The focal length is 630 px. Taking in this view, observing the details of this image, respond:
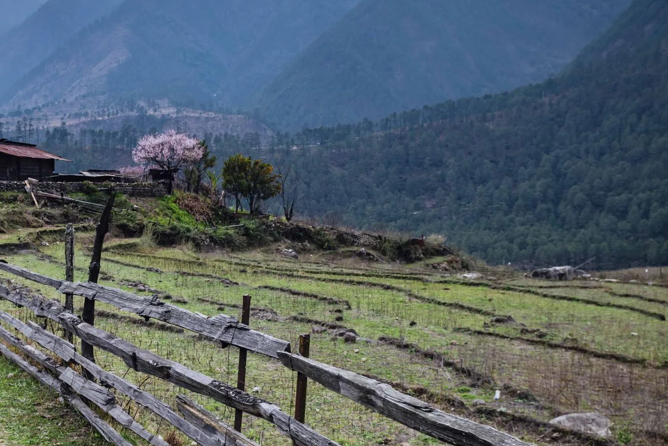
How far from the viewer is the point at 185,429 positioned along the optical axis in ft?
18.3

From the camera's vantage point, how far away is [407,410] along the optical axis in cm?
375

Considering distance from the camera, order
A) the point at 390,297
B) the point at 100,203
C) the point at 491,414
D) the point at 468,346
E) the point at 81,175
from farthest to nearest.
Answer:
the point at 81,175 > the point at 100,203 > the point at 390,297 > the point at 468,346 > the point at 491,414

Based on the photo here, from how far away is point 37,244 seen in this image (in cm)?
2779

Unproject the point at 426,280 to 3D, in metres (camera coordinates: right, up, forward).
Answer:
(4.21, -2.76, 31.27)

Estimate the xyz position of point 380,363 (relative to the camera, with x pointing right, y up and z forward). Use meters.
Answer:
(0.86, -2.82, 12.89)

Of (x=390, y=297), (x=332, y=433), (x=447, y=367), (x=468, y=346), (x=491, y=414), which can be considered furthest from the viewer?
(x=390, y=297)

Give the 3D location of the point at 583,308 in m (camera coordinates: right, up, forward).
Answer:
(8.74, -3.11, 24.75)

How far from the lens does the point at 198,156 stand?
62510mm

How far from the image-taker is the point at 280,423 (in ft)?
15.2

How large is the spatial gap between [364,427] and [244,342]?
4.50m

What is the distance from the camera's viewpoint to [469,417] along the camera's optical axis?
33.3 ft

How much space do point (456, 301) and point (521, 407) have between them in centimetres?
1274

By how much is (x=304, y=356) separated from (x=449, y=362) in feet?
30.5

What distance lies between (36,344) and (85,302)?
240 cm

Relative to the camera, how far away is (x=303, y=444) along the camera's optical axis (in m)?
4.52

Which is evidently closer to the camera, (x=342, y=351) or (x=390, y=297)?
(x=342, y=351)

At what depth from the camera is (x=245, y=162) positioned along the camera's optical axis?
5494 cm

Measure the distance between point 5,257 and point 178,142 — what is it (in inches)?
1609

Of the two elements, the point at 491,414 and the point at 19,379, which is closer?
the point at 19,379

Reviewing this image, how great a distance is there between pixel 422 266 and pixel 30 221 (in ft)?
78.2

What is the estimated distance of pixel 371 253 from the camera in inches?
1682

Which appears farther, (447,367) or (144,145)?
(144,145)
